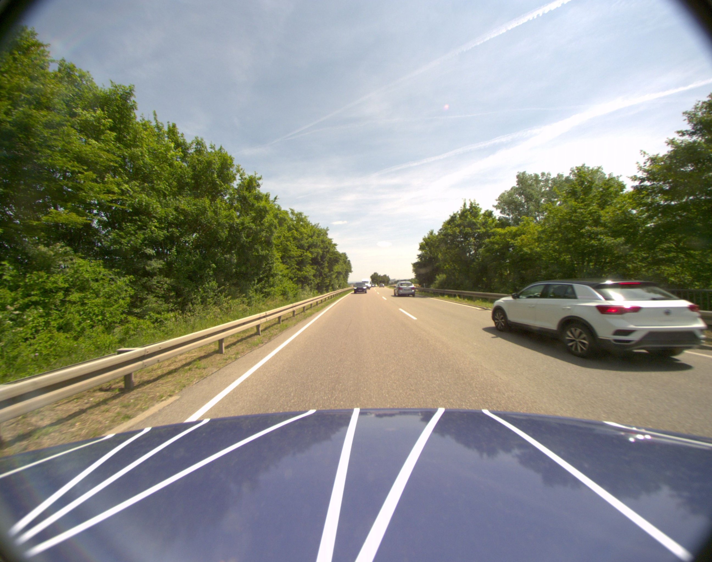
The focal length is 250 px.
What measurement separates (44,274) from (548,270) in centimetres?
2041

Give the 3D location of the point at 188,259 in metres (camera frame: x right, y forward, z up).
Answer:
(-6.72, 9.95, 0.96)

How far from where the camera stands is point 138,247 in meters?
7.85

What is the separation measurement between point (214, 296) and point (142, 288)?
2745 millimetres

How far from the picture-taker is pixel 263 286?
647 inches

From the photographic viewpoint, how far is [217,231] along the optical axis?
30.3ft

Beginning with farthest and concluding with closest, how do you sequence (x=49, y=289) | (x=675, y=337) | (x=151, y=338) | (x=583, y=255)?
(x=583, y=255)
(x=151, y=338)
(x=49, y=289)
(x=675, y=337)

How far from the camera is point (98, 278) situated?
6.63 meters

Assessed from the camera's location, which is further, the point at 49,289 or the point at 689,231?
the point at 689,231

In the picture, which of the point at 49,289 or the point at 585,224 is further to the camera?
the point at 585,224

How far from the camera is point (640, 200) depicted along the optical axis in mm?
9383

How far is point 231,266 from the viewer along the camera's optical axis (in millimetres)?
12032

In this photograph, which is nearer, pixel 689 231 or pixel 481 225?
pixel 689 231

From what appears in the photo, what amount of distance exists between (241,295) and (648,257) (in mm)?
19905

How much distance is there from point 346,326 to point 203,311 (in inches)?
236

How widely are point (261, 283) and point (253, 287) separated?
3047 millimetres

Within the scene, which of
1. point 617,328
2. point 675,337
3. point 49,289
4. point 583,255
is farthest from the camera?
point 583,255

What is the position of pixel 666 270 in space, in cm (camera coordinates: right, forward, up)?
(1244, 1007, 51)

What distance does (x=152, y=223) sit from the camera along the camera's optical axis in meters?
8.26

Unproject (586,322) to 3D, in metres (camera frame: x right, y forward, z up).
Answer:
(4.24, 4.63, -0.71)

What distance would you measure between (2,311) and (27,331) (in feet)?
1.90

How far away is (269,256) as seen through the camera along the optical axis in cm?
1519

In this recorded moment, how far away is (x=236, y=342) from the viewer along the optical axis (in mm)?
7339
